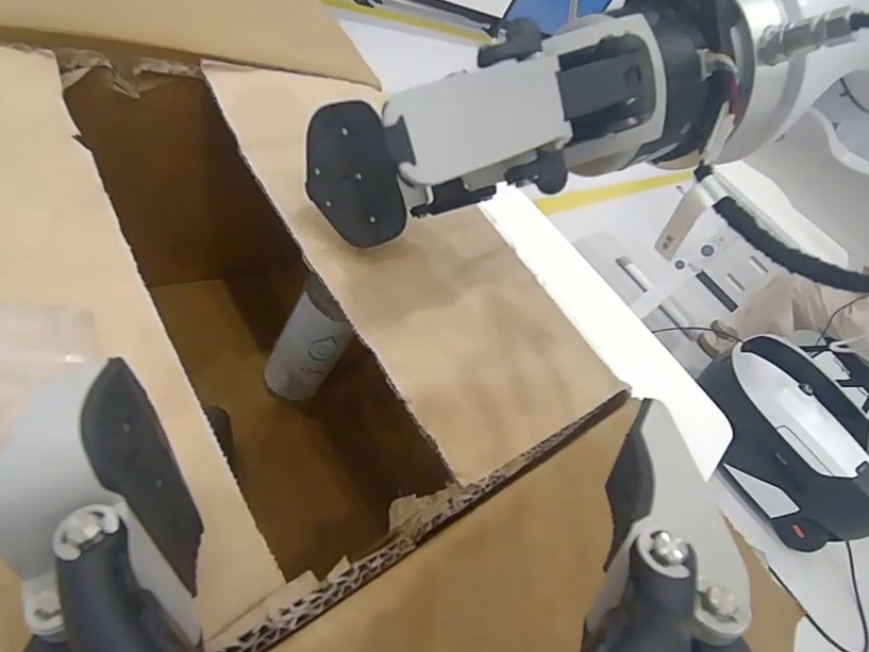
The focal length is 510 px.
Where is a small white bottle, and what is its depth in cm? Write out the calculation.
Position in the image: (316, 332)
Edges: (283, 329), (338, 357)
Size in the image = sqrt((338 - 283)^2 + (357 - 329)^2) = 62 px
Real size: about 3.5 cm
Distance from the camera = focal length * real size / size in the image = 510 * 3.5 / 62 = 28.8 cm
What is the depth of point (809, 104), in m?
0.182
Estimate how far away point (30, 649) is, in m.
0.078
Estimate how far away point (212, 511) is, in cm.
12.6
